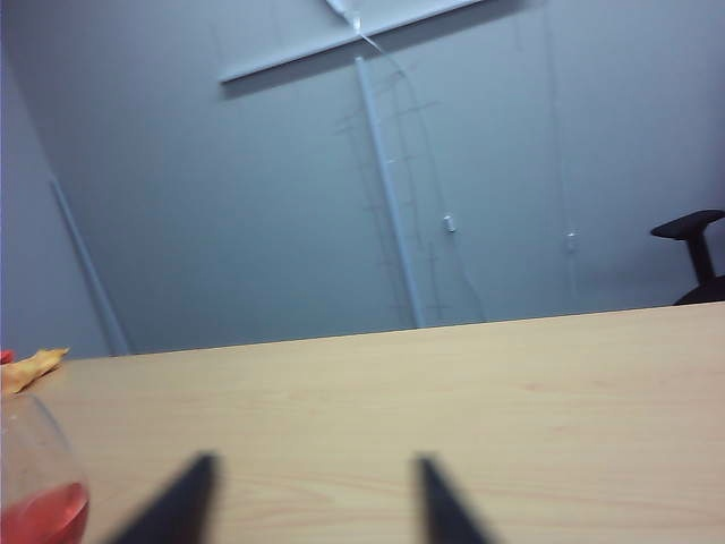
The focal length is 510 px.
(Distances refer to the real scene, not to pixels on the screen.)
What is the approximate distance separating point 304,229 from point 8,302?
3.690 feet

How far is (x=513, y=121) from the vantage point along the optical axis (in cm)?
171.9

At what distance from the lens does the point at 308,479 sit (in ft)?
1.629

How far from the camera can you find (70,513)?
296 millimetres

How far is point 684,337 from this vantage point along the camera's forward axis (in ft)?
1.900

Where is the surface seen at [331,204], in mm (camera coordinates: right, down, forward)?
(-148, -258, 2017)

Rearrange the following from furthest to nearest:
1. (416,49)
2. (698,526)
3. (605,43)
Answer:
(416,49) > (605,43) > (698,526)

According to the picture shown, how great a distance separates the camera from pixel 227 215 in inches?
84.91

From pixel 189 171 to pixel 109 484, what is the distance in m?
1.740

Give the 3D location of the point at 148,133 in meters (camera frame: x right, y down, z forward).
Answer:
(-0.896, -0.559, 2.108)

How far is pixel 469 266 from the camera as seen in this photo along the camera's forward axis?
1.917 meters

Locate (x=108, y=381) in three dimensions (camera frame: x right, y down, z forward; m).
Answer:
(-0.459, 0.195, 0.911)

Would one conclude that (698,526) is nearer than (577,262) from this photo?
Yes

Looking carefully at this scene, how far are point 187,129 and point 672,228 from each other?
1740mm

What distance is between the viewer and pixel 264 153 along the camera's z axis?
2.026 m

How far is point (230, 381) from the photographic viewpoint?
77.7 centimetres

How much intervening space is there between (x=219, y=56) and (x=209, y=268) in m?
0.867

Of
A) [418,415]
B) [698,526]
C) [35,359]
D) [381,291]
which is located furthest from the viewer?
[381,291]

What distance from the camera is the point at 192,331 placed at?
2.390m

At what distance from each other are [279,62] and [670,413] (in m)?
1.758

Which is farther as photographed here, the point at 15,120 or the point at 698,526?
the point at 15,120

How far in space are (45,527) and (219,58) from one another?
193.0 cm

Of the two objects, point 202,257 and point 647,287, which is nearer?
point 647,287
